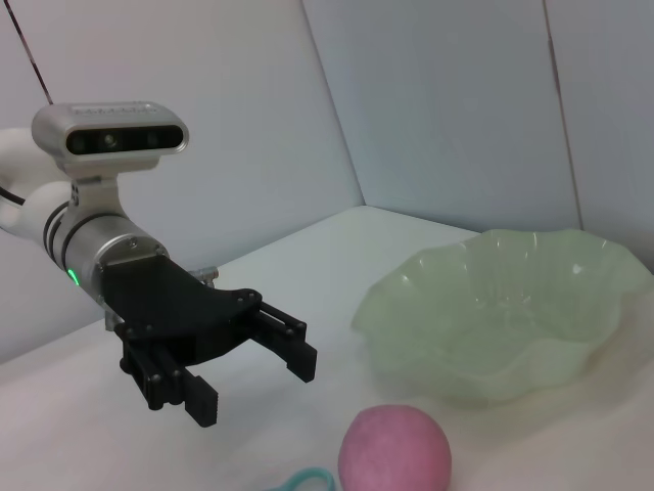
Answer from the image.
How far would I have to move to get from the surface at (548,135) to the surface at (638,30) in a straight line in inches? Leave out the unit. 5.5
which of the surface at (504,25) and the surface at (488,194) does the camera see from farther away surface at (488,194)
Is the distance from the camera to the surface at (638,30) smaller than the distance from the camera to the surface at (548,135)? Return a boolean. True
Farther one, the surface at (234,459) or the surface at (239,67)? surface at (239,67)
